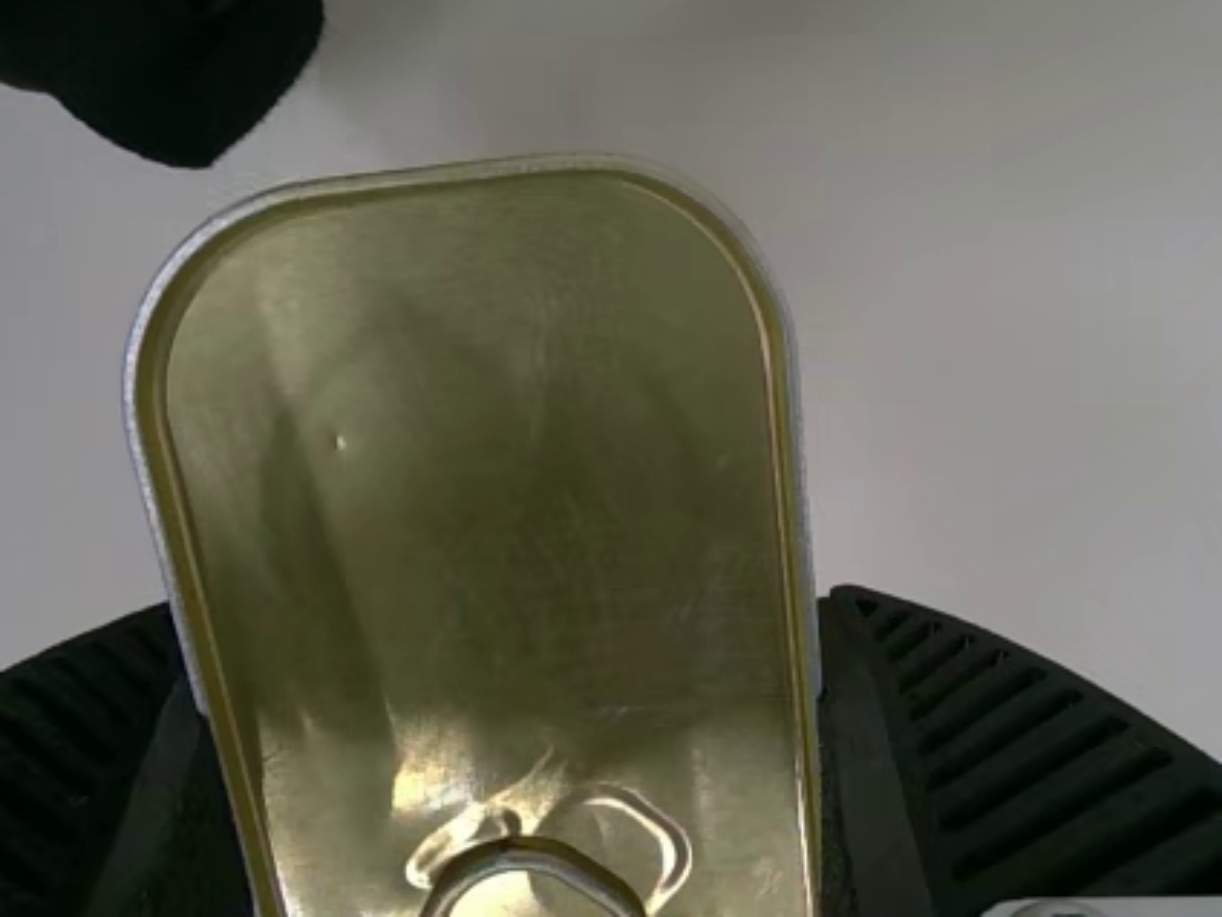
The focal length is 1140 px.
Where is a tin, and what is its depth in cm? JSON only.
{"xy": [479, 511], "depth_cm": 9.9}
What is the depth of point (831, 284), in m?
0.27
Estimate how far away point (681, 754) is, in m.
0.10
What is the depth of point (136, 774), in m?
0.09
